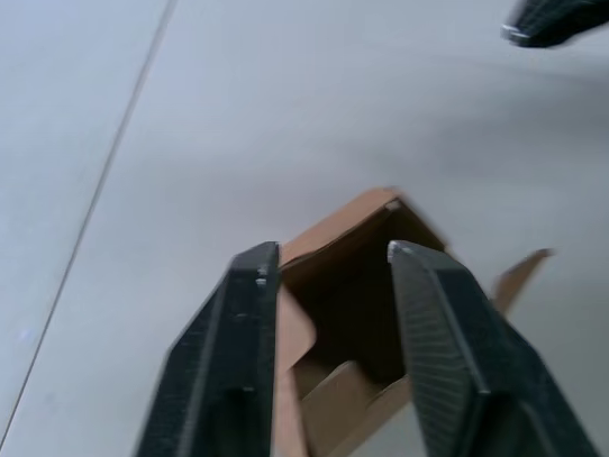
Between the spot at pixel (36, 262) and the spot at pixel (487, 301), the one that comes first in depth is the spot at pixel (487, 301).
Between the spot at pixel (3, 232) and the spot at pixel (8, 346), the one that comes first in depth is the spot at pixel (8, 346).
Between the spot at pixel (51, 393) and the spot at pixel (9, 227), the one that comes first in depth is the spot at pixel (51, 393).
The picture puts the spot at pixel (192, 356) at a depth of 6cm.
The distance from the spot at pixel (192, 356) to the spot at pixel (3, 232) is 27cm.
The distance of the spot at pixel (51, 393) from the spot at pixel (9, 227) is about 11cm.
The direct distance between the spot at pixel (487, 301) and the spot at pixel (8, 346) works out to 26cm.
